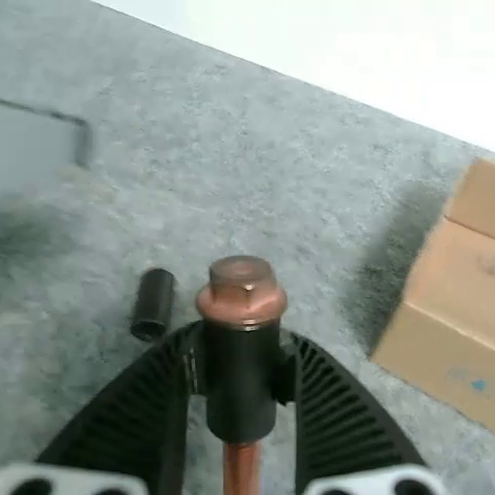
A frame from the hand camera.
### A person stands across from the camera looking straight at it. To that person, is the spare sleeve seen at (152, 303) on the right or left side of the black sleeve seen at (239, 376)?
right

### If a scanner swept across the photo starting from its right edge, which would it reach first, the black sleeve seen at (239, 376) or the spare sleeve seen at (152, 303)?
the black sleeve

